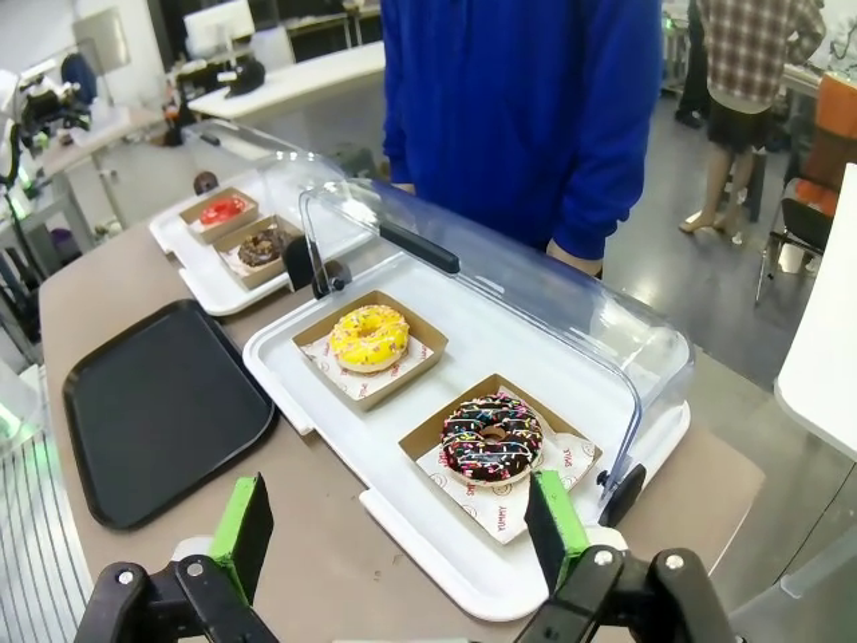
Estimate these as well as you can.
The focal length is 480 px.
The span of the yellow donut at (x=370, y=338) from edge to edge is 9 cm.
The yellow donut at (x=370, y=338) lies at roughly 54 cm from the camera.
